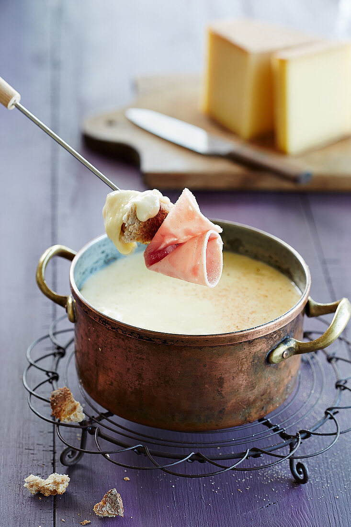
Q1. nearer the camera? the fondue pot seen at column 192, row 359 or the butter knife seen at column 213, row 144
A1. fondue pot

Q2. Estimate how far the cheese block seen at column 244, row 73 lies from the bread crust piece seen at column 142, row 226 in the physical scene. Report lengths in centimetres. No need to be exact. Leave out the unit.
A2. 43

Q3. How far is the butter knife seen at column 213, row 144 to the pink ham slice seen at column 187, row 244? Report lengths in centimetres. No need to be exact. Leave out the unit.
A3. 40

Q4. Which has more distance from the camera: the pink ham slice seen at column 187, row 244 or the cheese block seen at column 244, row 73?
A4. cheese block

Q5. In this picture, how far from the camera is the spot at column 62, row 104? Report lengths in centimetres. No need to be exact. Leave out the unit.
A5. 113

